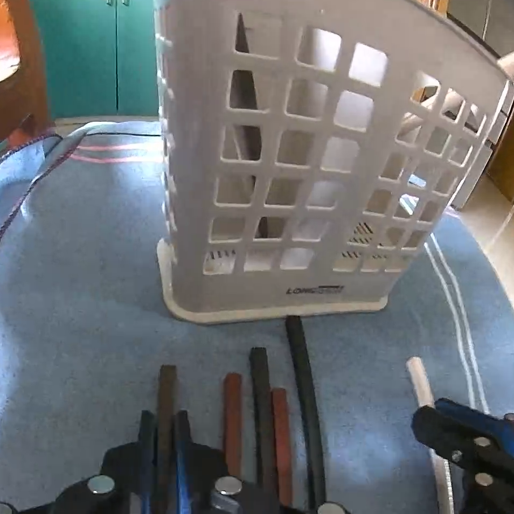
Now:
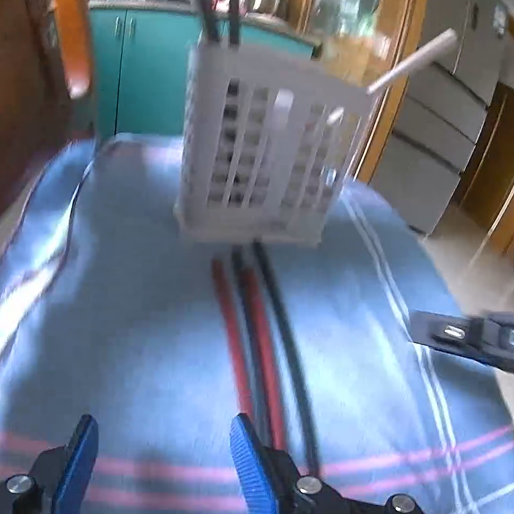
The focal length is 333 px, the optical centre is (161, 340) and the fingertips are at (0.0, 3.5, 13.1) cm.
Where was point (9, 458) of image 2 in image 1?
out of view
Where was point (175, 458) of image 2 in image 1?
out of view
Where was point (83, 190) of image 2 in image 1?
[2, 251]
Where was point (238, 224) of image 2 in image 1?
[264, 294]
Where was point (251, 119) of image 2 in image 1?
[294, 107]
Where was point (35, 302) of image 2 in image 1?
out of view
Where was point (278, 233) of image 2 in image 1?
[328, 300]
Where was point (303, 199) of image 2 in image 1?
[378, 248]
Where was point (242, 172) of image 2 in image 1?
[275, 209]
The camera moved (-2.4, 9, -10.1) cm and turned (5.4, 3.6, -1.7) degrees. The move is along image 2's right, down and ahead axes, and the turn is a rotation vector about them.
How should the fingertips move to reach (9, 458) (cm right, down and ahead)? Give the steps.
Same point in image 1: out of view, so can't triangulate
Depth by eye ≈ 12.8 cm
Right of the camera ≈ -6.7 cm
Down from the camera ≈ 5.1 cm
From the fingertips = (right, down, depth) − fingertips = (-6.7, 5.1, 12.8) − (0.0, 3.5, 13.1) = (-6.7, 1.6, -0.3) cm
If I closed now, would that point be between the fingertips? no
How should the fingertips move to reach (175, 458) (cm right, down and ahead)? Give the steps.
Same point in image 1: out of view, so can't triangulate
Depth by eye ≈ 14.8 cm
Right of the camera ≈ 0.6 cm
Down from the camera ≈ 5.5 cm
From the fingertips = (right, down, depth) − fingertips = (0.6, 5.5, 14.8) − (0.0, 3.5, 13.1) = (0.6, 2.0, 1.7) cm
If I closed now, would that point be between the fingertips? no
